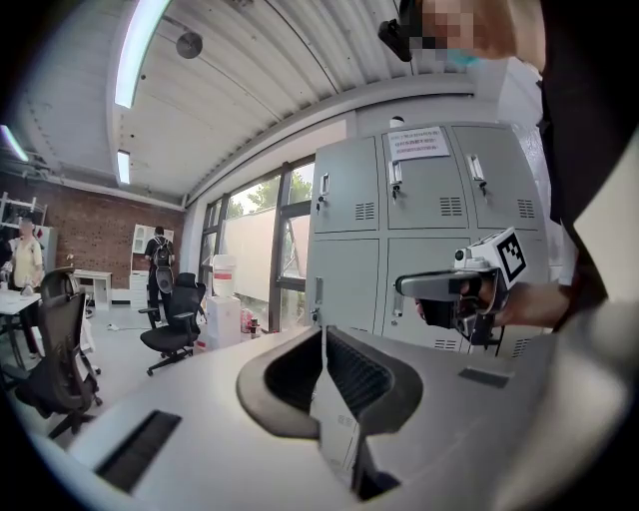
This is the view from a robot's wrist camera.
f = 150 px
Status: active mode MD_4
- Check: the lockers near (399, 230) nearer than 100 centimeters to camera? True or false?
= true
- camera to the spot at (341, 285) distance pls
(in centimetres) Leave out the unit.
= 54.8
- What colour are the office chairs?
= The office chairs are black.
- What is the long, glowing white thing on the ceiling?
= It is a ceiling light.
- Which sits in front relative to the camera, the spot at (248, 230) or the spot at (321, 387)?
= spot at (321, 387)
- i need the depth for the spot at (263, 154)
(in centimetres) Leave out the unit.
= 164.2
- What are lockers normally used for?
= They are normally used for storing belongings securely.
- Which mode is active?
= The active mode is MD_4.
